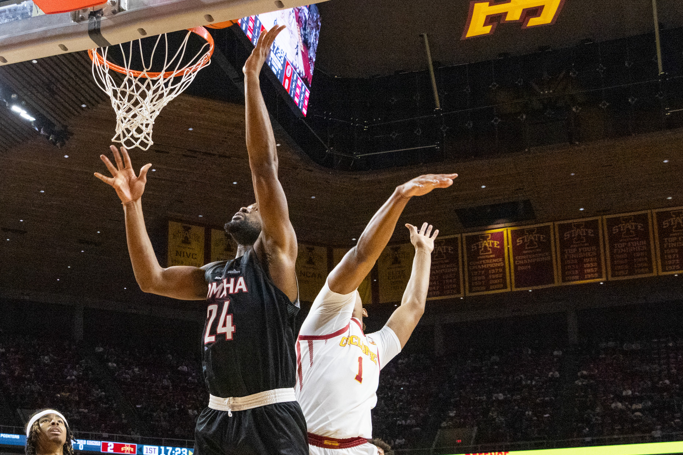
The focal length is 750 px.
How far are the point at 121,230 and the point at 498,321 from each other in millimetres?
11970

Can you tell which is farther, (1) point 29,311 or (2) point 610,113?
(1) point 29,311

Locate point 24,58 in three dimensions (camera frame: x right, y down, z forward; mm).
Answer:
(-1571, -836, 3768)

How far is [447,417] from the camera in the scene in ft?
65.3

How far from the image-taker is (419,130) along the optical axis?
55.2ft

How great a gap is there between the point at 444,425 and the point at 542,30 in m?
10.0

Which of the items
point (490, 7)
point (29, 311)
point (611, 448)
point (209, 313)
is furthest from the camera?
point (29, 311)

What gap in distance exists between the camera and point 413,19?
648 inches

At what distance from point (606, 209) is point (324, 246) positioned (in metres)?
7.07

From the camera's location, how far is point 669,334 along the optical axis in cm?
2202

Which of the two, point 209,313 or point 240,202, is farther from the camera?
point 240,202

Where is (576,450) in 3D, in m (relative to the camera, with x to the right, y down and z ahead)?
(5.24, 4.98, 16.77)

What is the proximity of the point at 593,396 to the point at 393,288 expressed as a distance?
5.85 m

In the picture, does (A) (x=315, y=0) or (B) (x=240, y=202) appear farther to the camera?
(B) (x=240, y=202)

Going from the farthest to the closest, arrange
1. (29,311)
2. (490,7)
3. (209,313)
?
(29,311) > (490,7) > (209,313)

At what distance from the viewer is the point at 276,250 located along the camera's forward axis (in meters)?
3.08

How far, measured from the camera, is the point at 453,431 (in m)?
18.9

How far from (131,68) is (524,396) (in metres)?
14.2

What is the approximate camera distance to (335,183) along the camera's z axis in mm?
17239

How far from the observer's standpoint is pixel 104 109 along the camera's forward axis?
1320 centimetres

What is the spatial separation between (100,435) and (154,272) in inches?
632

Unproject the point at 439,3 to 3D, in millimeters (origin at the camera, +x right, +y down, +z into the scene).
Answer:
(2056, -4691, 15759)

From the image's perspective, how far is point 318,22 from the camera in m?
14.4
